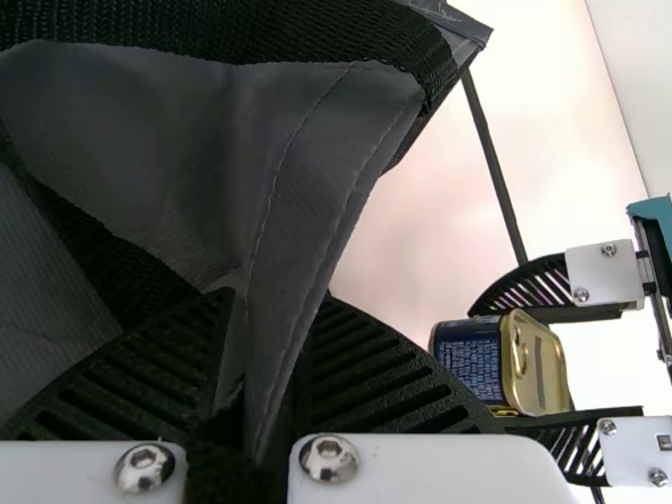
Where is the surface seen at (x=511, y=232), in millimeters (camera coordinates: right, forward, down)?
(169, 517, -19)

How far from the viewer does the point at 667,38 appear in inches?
25.90

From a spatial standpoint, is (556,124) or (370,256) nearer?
(370,256)

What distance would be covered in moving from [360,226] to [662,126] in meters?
0.496

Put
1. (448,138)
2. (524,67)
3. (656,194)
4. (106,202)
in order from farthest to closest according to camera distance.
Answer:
1. (656,194)
2. (524,67)
3. (448,138)
4. (106,202)

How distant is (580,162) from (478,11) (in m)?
0.210

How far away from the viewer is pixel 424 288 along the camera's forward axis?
43.2 centimetres

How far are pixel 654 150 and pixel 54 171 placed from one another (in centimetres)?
71.8

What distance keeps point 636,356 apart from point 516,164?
0.262 meters

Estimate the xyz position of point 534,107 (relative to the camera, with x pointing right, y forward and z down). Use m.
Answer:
(0.217, 0.588, -0.159)

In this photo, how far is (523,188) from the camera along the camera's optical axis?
54.3 centimetres

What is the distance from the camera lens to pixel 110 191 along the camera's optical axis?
0.223 metres

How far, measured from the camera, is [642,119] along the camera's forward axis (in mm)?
695

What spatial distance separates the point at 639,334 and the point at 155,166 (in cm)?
58.3

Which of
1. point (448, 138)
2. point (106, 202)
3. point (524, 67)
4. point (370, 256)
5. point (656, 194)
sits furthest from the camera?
point (656, 194)

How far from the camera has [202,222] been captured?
0.777 ft

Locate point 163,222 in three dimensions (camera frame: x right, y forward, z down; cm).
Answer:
(-7.9, 23.2, -1.4)

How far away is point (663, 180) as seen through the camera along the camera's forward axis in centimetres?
69.0

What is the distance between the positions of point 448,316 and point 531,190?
19.4cm

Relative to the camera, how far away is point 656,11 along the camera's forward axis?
0.661 m

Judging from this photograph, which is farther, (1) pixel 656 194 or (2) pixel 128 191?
(1) pixel 656 194

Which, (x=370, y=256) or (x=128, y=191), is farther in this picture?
(x=370, y=256)

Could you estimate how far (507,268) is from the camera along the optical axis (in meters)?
0.500
